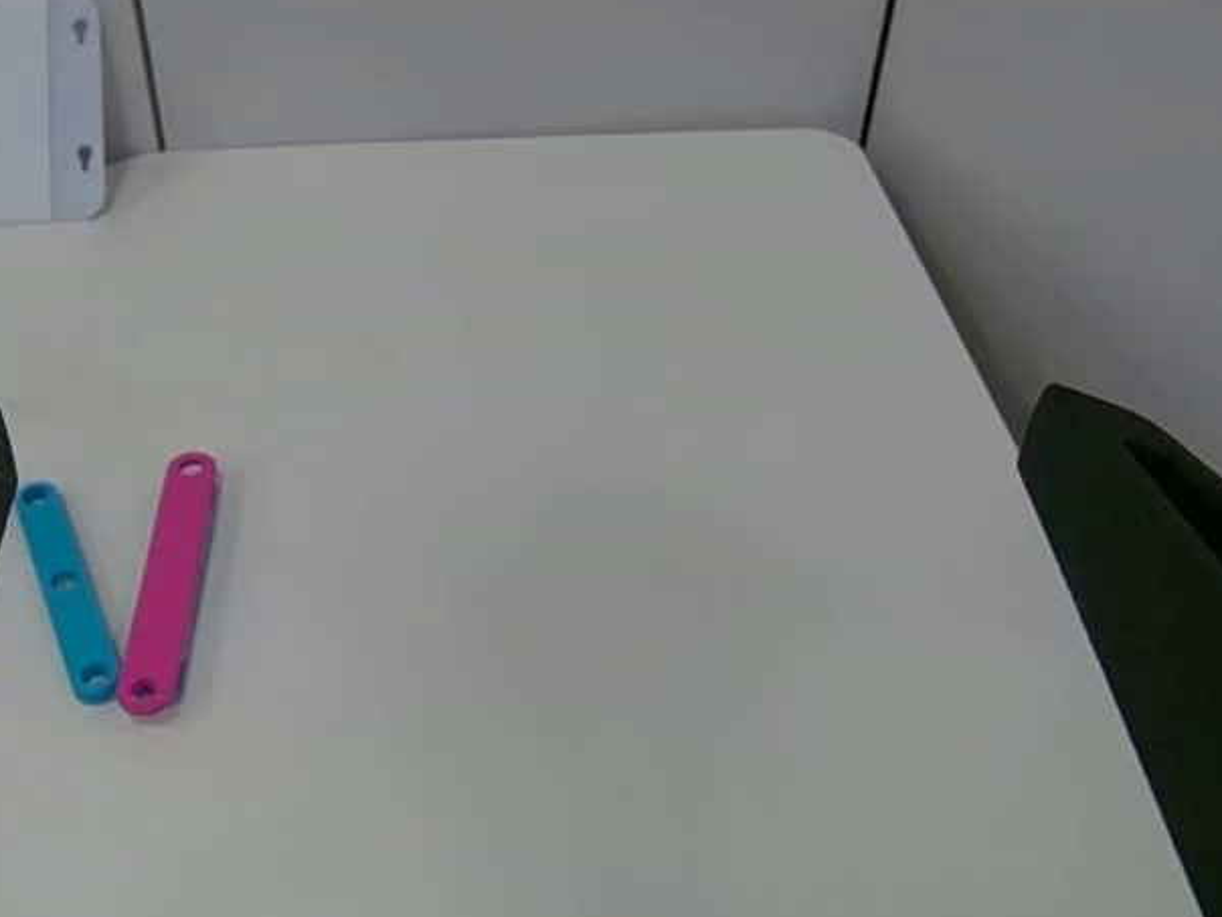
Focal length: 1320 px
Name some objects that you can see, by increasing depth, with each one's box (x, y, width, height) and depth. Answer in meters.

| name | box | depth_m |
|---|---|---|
| pink plastic strip | [117, 451, 104, 268] | 0.451 |
| blue plastic strip | [16, 482, 103, 222] | 0.465 |

